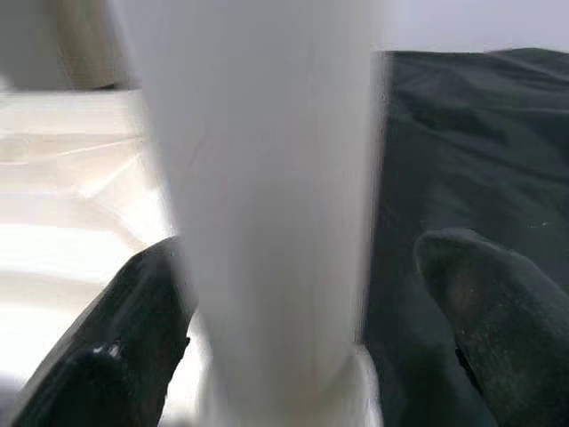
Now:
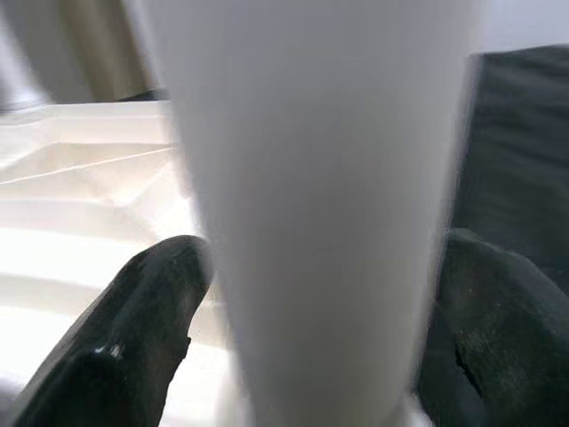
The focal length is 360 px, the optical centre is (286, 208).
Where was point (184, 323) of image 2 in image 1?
on the gripper
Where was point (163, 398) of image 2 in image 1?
on the gripper
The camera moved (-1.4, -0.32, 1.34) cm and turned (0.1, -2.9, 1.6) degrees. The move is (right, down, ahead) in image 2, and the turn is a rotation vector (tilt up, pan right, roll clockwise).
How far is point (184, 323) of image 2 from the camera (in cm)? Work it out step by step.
Match in image 1: it moves with the camera, so can't triangulate
Estimated depth ~ 7.2 cm
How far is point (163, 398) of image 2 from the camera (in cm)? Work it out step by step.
Match in image 1: it moves with the camera, so can't triangulate
Estimated depth ~ 6.6 cm
